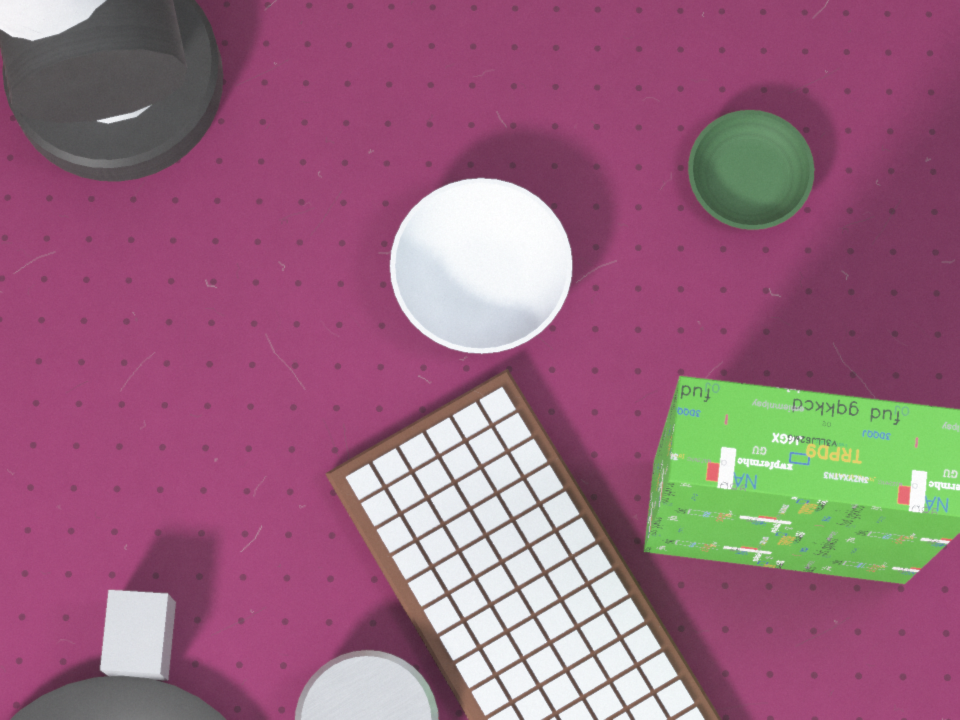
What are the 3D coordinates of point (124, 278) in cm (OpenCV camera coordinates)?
(-22.5, -5.2, 152.2)

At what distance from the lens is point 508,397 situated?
1486 mm

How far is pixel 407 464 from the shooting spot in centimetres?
147.7

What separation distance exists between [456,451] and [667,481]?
23.7 cm

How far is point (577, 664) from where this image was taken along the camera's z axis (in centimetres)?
144.6

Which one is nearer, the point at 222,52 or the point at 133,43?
the point at 133,43

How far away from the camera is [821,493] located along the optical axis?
4.122 ft

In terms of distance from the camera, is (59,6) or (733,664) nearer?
(59,6)

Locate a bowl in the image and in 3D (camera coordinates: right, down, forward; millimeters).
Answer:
(751, 169), at (173, -121, 1531)

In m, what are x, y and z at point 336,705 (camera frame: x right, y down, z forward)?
(-0.085, 0.204, 1.420)

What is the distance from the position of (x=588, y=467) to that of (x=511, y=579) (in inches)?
3.45

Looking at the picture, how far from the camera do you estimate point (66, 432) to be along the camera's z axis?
4.914 feet

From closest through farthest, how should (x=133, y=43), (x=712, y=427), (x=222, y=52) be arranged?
(x=712, y=427) → (x=133, y=43) → (x=222, y=52)

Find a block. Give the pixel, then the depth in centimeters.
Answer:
[138, 634], 143.1 centimeters

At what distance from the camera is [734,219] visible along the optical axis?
1515mm

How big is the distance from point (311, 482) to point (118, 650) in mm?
158

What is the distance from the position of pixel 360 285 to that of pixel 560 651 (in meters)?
0.27

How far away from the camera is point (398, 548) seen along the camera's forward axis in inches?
57.64

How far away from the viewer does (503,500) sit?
1471 mm
